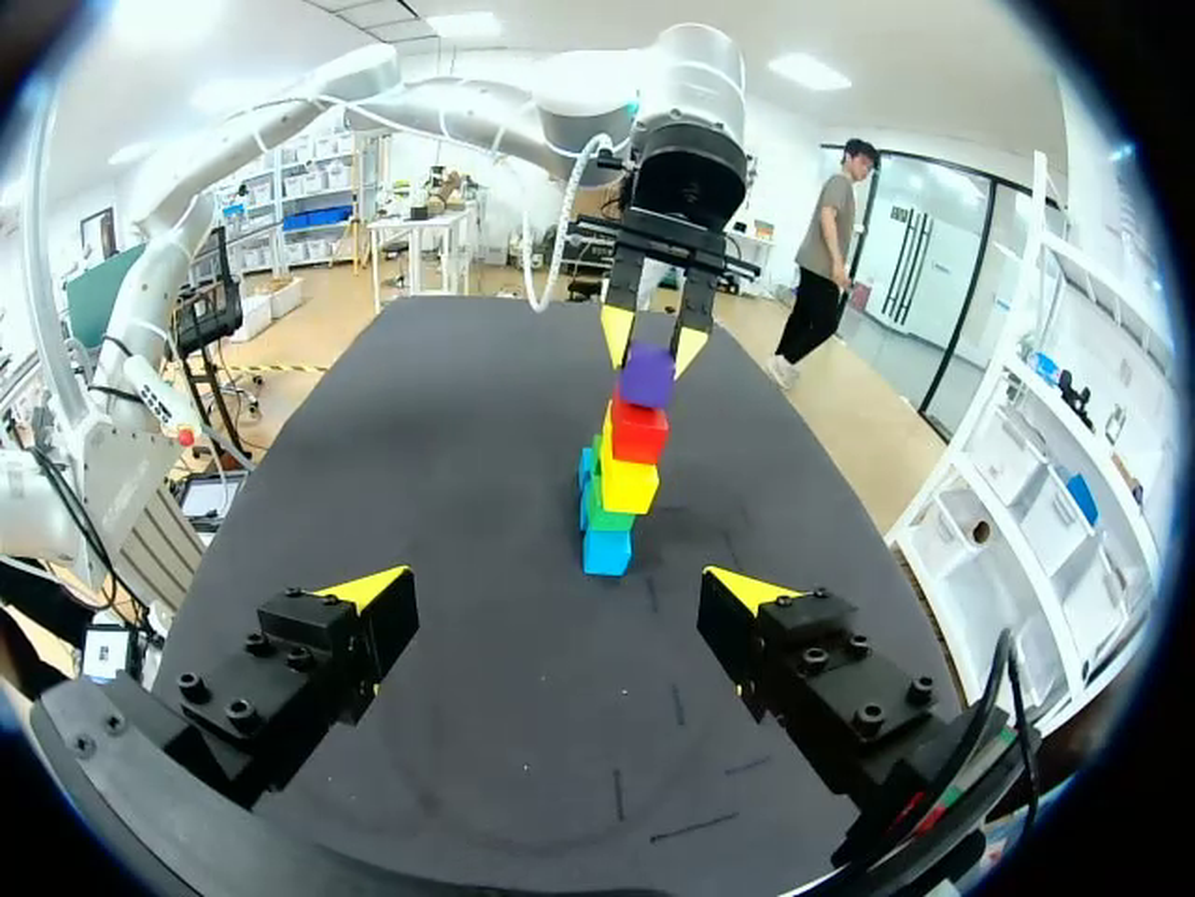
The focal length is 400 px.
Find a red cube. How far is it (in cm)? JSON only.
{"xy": [641, 428], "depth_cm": 23.9}
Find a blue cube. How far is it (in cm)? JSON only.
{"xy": [607, 550], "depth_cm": 27.5}
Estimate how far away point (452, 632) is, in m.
0.23
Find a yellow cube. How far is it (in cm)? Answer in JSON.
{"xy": [628, 484], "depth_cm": 24.8}
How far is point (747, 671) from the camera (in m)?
0.07
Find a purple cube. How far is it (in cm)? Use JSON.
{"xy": [648, 372], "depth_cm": 23.8}
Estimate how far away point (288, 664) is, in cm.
5.1
